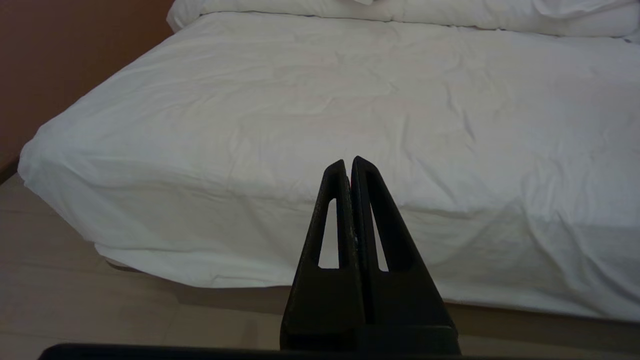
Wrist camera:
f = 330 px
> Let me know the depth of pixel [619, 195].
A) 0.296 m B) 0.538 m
B) 0.538 m
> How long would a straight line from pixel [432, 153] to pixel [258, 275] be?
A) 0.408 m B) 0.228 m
A) 0.408 m
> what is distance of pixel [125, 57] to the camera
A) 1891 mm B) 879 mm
A) 1891 mm
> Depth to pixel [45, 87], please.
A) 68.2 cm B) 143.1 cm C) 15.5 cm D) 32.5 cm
B) 143.1 cm
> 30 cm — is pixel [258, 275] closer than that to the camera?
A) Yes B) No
B) No
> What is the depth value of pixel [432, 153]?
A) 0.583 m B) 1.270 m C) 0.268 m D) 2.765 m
A) 0.583 m
